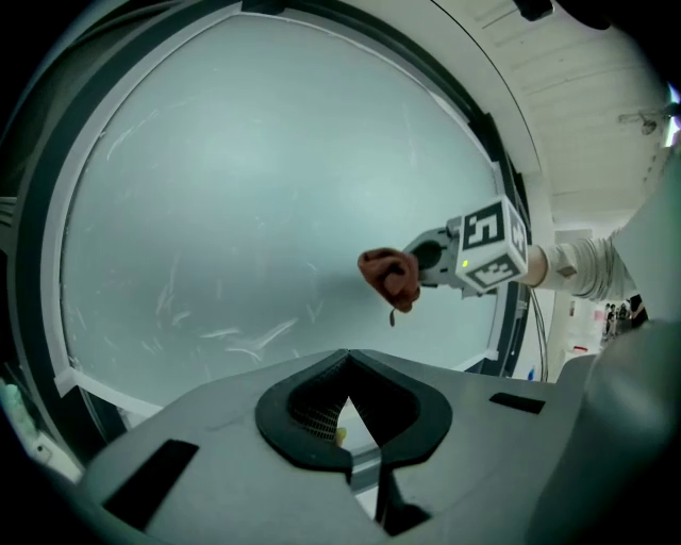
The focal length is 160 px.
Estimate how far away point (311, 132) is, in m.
0.258
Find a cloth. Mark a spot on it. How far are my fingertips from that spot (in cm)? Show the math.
Where the fingertips would meet: at (353, 345), depth ≈ 11.0 cm
Cloth: at (391, 271), depth ≈ 22.4 cm
Ahead = object depth − fingertip depth = 22.4 − 11.0 = 11.4 cm
Right of the fingertips ≈ 6.1 cm
Down from the fingertips ≈ -5.2 cm
Total distance = √(ahead² + right² + down²) = √(11.4² + 6.1² + (-5.2)²) = 13.9 cm
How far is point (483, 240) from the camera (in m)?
0.140
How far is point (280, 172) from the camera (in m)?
0.241
